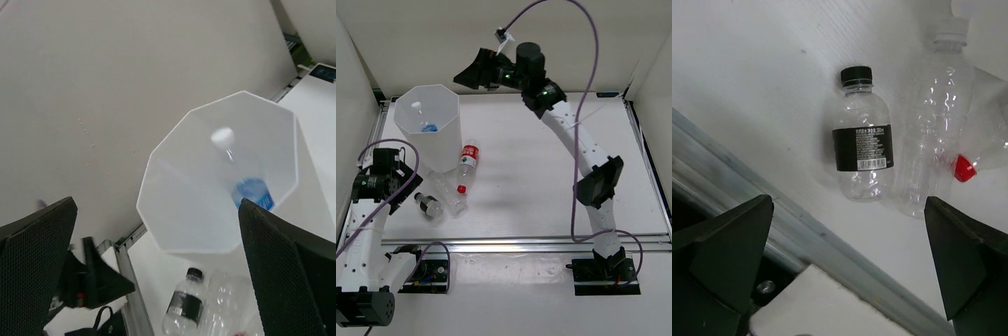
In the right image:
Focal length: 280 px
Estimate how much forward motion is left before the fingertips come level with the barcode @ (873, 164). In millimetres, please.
91 mm
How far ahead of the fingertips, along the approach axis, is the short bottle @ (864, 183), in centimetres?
8.2 cm
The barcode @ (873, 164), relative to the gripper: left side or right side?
Right
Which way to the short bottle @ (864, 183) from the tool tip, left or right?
Right
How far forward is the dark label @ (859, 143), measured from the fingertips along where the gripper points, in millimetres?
104 mm
